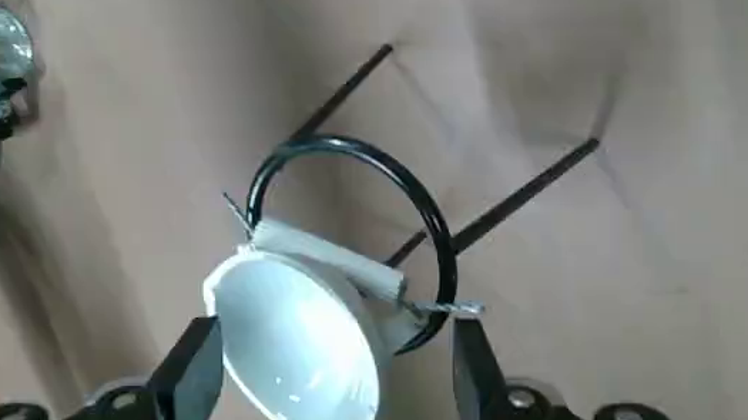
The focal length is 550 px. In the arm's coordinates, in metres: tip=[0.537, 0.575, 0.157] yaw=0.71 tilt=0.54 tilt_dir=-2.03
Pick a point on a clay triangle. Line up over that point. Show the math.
Clay triangle: pixel (328, 252)
Where the gripper would land: (357, 317)
Gap right in the picture ≈ -0.019 m
Gap up in the picture ≈ 0.011 m
Picture right, in the arm's axes = (cos(yaw), sin(yaw)) = (cos(0.71), sin(0.71)) = (0.758, 0.652)
Picture up, in the arm's axes = (-sin(yaw), cos(yaw)) = (-0.652, 0.758)
Move = gap right × picture right + gap up × picture up = -0.019 × (0.758, 0.652) + 0.011 × (-0.652, 0.758) = (-0.022, -0.004) m
Goal = tip + move = (0.537, 0.575) + (-0.022, -0.004) = (0.515, 0.571) m
Distance to move = √((-0.022)² + (-0.004)²) = 0.022 m
Lined up before the move (within 0.02 m)? 0.022 ≥ 0.02, so no
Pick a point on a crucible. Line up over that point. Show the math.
Crucible: pixel (295, 352)
Where the gripper would land: (357, 317)
Gap right in the picture ≈ -0.024 m
Gap up in the picture ≈ -0.020 m
Picture right, in the arm's axes = (cos(yaw), sin(yaw)) = (cos(0.71), sin(0.71)) = (0.758, 0.652)
Picture up, in the arm's axes = (-sin(yaw), cos(yaw)) = (-0.652, 0.758)
Move = gap right × picture right + gap up × picture up = -0.024 × (0.758, 0.652) + (-0.020) × (-0.652, 0.758) = (-0.005, -0.031) m
Goal = tip + move = (0.537, 0.575) + (-0.005, -0.031) = (0.532, 0.544) m
Distance to move = √((-0.005)² + (-0.031)²) = 0.031 m
Lined up before the move (within 0.02 m)? 0.031 ≥ 0.02, so no
